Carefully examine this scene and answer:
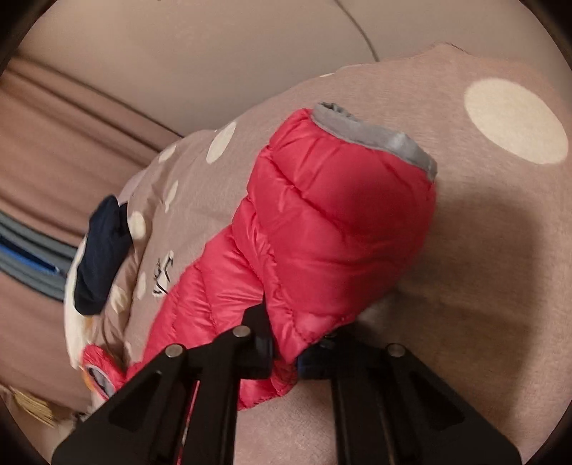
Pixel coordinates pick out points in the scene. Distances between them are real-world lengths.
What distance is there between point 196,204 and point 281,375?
0.743ft

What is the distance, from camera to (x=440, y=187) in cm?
8.4

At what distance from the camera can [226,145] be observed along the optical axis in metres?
0.261

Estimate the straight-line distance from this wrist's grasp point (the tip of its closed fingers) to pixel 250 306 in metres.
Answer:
0.032

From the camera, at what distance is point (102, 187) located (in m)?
0.849

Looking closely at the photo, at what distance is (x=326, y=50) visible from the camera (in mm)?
419

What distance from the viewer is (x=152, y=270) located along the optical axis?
319 millimetres

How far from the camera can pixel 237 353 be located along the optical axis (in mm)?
69

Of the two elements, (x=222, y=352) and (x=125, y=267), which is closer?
(x=222, y=352)

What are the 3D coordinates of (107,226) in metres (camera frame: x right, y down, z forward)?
(-0.411, -0.016, 0.376)

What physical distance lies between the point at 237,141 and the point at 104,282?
1.494 ft

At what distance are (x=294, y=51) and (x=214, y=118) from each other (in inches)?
21.24

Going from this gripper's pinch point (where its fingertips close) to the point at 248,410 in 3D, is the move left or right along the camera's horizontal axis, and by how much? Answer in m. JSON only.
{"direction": "left", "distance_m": 0.026}

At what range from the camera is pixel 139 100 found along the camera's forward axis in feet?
2.583

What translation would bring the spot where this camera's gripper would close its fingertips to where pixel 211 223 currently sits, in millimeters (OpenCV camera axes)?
(-76, -47, 77)

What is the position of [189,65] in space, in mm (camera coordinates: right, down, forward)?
(-349, -598, 550)

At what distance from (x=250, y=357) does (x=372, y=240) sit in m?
0.058

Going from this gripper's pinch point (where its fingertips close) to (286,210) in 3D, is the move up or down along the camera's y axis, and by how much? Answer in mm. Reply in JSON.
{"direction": "up", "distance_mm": 44}

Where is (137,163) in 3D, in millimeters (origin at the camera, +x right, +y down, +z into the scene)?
(-853, -400, 985)

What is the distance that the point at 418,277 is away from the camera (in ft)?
0.263

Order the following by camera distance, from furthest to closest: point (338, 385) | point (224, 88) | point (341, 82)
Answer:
1. point (224, 88)
2. point (341, 82)
3. point (338, 385)

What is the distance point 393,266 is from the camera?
0.065 meters

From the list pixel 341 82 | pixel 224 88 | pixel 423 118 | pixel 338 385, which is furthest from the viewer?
pixel 224 88

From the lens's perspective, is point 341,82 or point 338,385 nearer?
point 338,385

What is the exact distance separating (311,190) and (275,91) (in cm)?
73.3

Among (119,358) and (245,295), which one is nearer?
(245,295)

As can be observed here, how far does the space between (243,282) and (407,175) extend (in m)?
0.090
